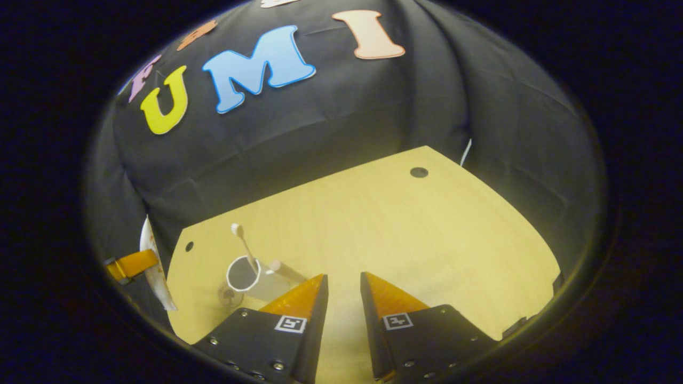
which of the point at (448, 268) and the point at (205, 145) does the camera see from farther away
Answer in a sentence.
The point at (205, 145) is farther.
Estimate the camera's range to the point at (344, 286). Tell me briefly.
Somewhere near 27.1cm.
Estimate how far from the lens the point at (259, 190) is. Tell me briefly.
Maybe 59.7cm.
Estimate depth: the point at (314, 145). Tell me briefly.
52.8cm or so.
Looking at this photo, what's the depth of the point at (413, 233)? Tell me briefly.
Somewhere near 32.8cm.
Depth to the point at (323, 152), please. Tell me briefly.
54.8cm.
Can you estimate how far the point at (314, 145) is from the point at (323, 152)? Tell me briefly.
approx 4.2cm
